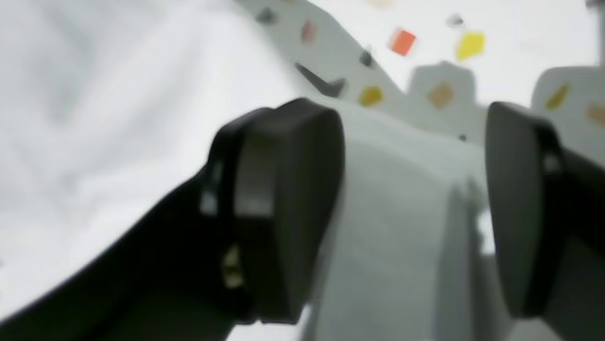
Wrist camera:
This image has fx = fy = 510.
Operator: Tell me the distance from the viewpoint to point (406,10). (Unit: inches) Don't use digits.
Robot: Eight inches
Operator: Measured from the camera, is point (392,44) farther than point (561,288)? (Y/N)
Robot: Y
Operator: Distance of point (393,60) from the lens? (Unit: inches) Don't use digits.
Robot: Eight inches
Operator: Which lies at a shorter distance from the camera: point (360,1) or point (575,16)?
Robot: Point (575,16)
